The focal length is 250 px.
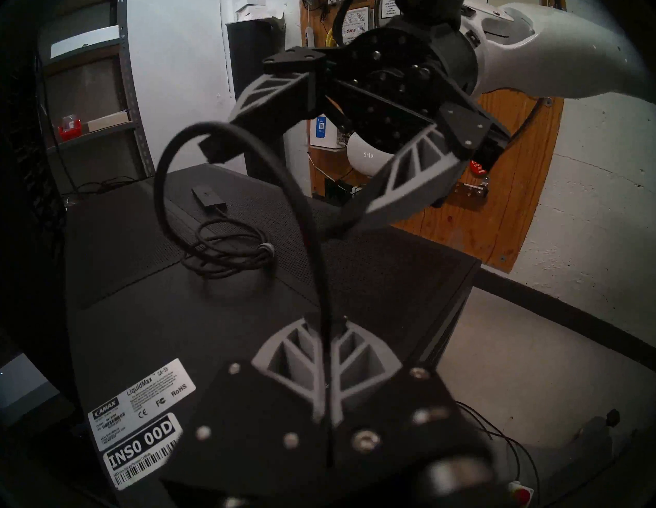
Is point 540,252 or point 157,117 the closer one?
point 540,252

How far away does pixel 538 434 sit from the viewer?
0.596 m

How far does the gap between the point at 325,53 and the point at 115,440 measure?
0.267m

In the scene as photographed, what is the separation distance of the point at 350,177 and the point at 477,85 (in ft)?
4.210

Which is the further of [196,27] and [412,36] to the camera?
[196,27]

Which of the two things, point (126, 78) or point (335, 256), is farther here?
point (126, 78)

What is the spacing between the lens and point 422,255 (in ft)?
0.833

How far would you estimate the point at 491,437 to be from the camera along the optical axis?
2.010 ft

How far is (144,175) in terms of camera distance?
130.6cm

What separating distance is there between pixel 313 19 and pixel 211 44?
689mm

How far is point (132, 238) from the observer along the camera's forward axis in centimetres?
29.3

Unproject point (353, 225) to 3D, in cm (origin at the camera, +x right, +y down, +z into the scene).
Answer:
(1.0, -1.1, 9.8)

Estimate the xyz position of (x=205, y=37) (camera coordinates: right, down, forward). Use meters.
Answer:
(-0.737, -1.302, 1.248)

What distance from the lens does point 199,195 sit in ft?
1.262

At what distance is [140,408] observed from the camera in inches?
4.94

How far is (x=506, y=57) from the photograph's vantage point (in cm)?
17.1

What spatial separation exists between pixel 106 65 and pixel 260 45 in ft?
2.759

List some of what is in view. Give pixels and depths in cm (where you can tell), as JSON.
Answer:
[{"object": "cable", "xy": [313, 247]}, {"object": "coil", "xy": [231, 249], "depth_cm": 26.9}]
